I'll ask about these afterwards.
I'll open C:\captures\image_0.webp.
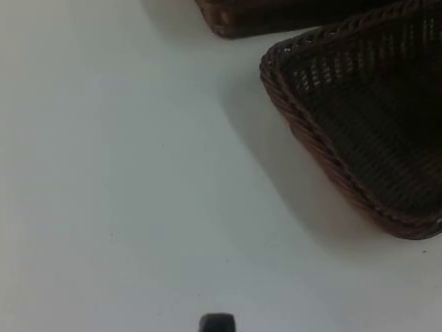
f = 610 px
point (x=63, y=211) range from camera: 46 cm
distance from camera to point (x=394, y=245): 47 cm
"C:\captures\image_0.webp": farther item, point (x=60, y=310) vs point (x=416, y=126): Point (x=416, y=126)
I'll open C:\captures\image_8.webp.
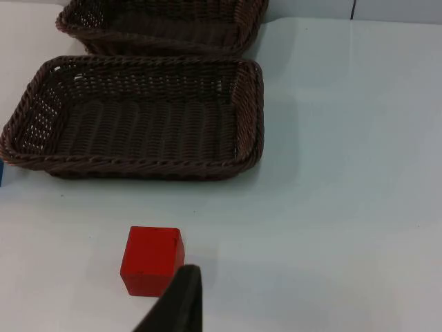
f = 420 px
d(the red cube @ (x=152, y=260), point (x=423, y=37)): 56 cm
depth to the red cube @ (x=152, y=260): 38 cm
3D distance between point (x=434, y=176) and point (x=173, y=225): 30 cm
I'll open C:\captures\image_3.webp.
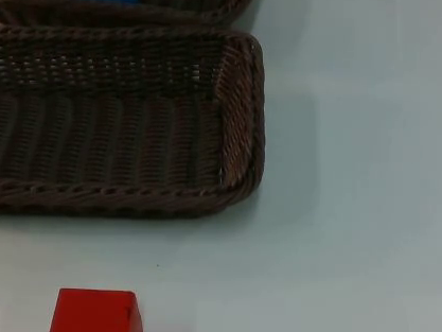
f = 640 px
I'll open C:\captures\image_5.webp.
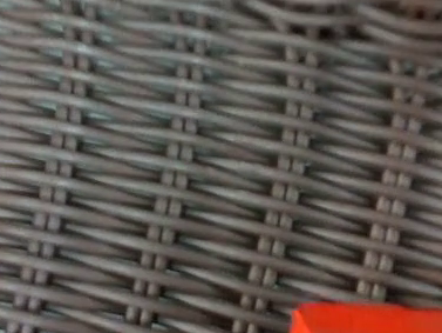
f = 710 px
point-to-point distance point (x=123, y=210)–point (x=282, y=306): 4 cm
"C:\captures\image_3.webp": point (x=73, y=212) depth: 49 cm
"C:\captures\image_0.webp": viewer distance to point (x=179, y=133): 51 cm
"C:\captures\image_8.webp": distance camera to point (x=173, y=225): 46 cm
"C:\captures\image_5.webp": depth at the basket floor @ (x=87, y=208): 14 cm
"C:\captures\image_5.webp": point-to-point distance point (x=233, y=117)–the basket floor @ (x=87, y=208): 3 cm
